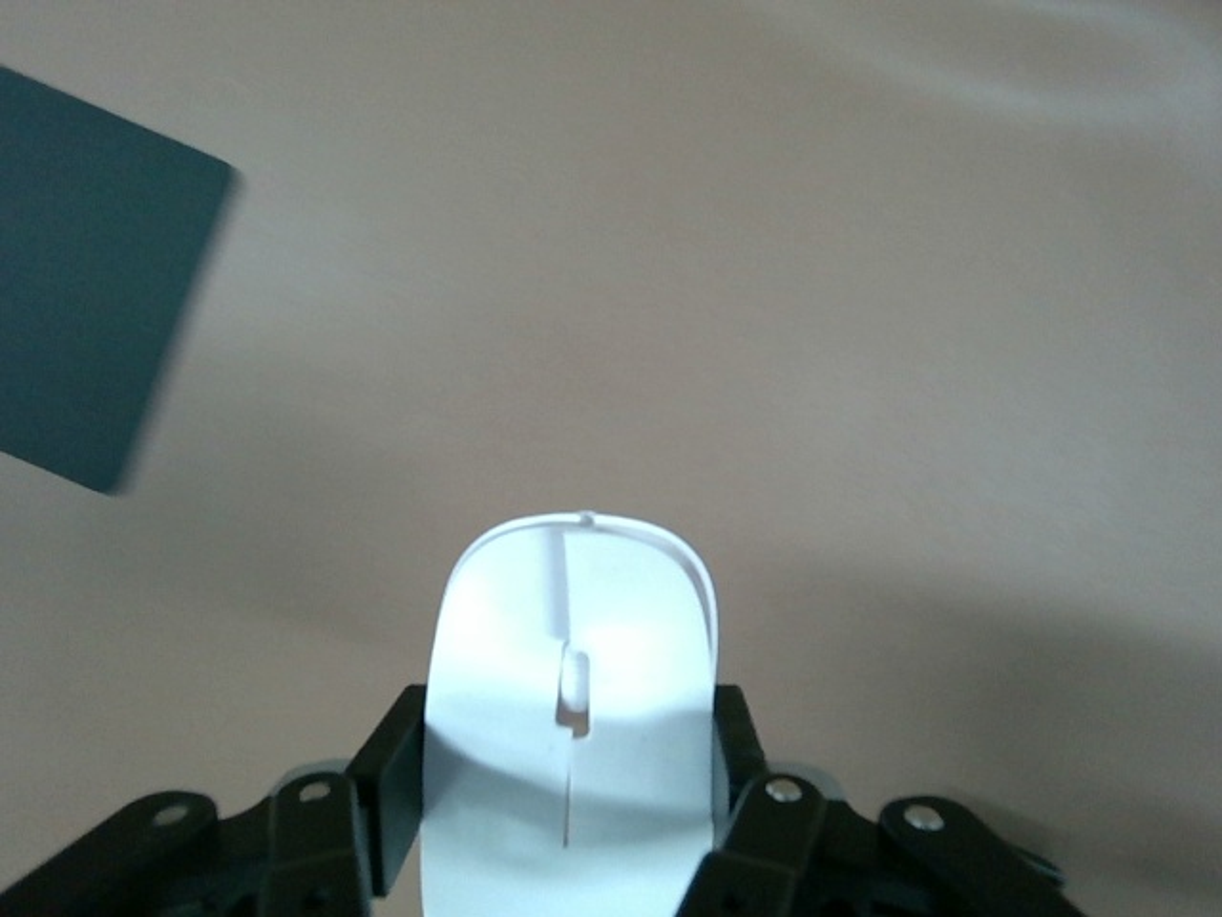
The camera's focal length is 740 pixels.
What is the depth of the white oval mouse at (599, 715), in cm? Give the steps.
Actual size ≈ 5.3 cm
Edge pixels: (427, 712), (711, 718)
Size in pixels = sqrt((711 - 427)^2 + (718 - 712)^2) = 284 px
Depth = focal length * actual size / size in pixels = 740 * 5.3 / 284 = 13.8 cm
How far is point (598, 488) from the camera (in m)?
0.433
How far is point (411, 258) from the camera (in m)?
0.424
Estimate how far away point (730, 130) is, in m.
0.418
